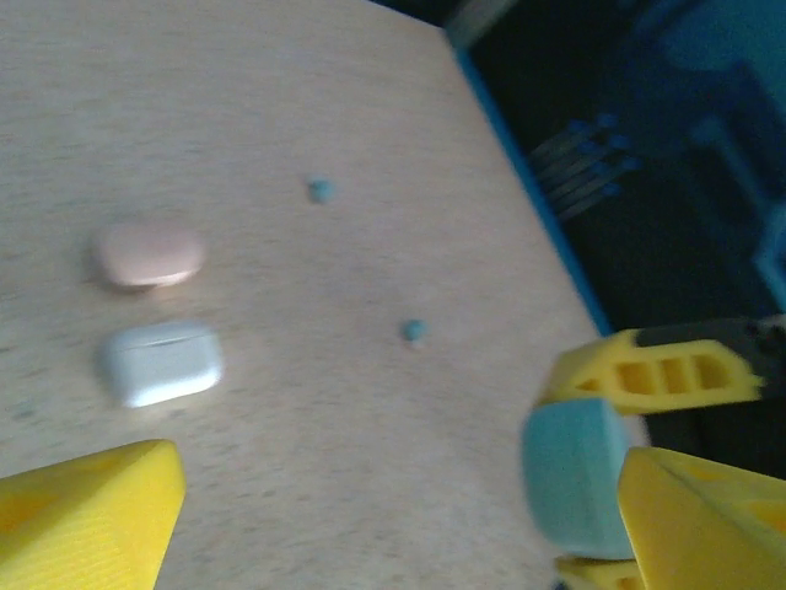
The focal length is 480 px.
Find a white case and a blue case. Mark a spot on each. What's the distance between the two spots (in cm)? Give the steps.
White case: at (162, 361), depth ≈ 26.4 cm
Blue case: at (574, 477), depth ≈ 11.6 cm
Gap across the image ≈ 17.2 cm
Depth gap = 26.4 - 11.6 = 14.8 cm
Total distance = √(gap across the image² + depth gap²) = √(17.2² + 14.8²) = 22.7 cm
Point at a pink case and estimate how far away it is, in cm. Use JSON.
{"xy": [149, 253], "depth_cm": 28.1}
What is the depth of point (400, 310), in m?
0.437
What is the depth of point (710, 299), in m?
0.638
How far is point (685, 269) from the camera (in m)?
0.652
